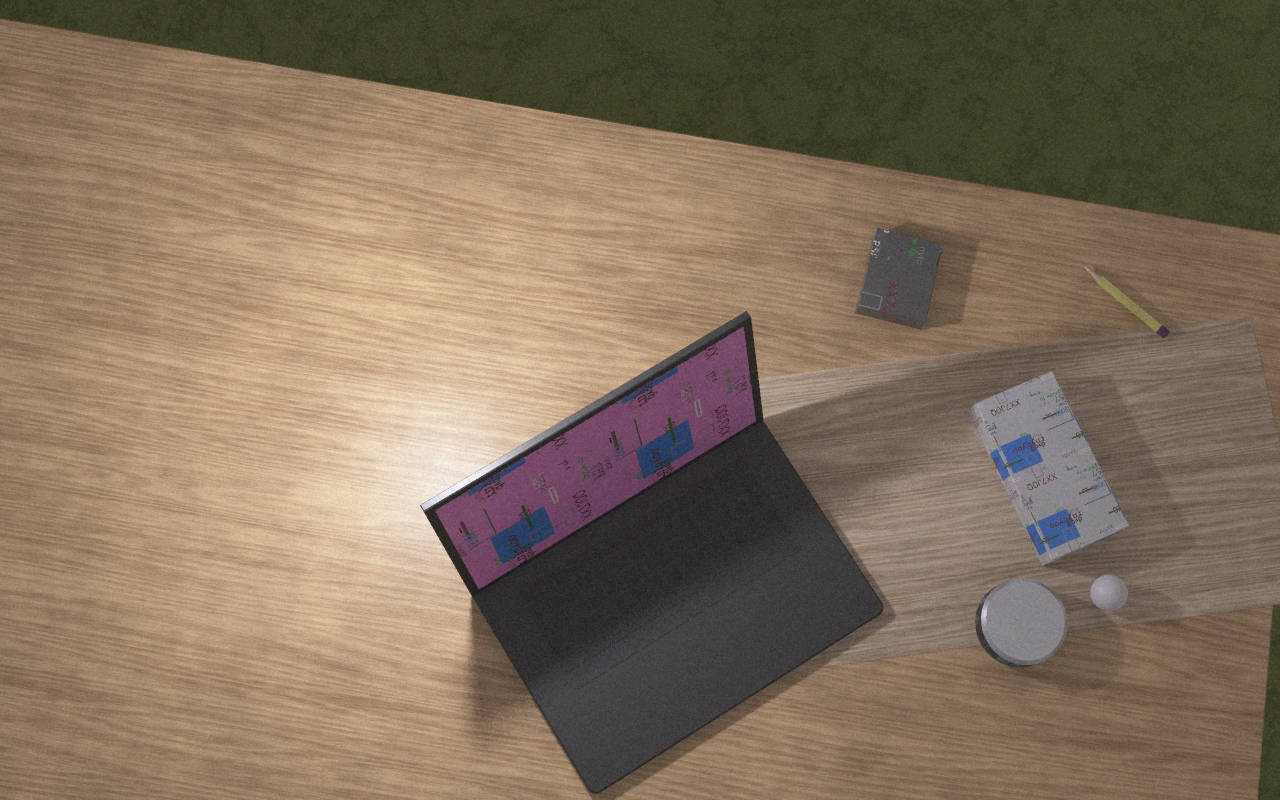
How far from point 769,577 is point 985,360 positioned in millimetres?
323

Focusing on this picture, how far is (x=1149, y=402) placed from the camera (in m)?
1.76

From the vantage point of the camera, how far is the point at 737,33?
2536 mm

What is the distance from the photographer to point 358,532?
1.70 metres

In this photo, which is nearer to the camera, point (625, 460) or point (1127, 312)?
point (625, 460)

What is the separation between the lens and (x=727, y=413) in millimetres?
1673

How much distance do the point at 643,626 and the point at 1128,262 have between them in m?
0.64

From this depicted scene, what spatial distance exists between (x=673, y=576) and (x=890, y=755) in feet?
0.90

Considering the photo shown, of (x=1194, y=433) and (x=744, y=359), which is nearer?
(x=744, y=359)

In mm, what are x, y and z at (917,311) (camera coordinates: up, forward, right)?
(90, 1747, 283)

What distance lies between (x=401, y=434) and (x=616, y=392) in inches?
11.85

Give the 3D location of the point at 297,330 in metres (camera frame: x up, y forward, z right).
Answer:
(0.071, 1.751, -0.350)

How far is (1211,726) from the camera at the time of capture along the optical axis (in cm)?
168.5

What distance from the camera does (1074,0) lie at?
256.6 centimetres

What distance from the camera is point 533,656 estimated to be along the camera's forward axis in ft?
5.47

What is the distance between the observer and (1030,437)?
1.71 m

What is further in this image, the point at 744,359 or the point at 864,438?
the point at 864,438

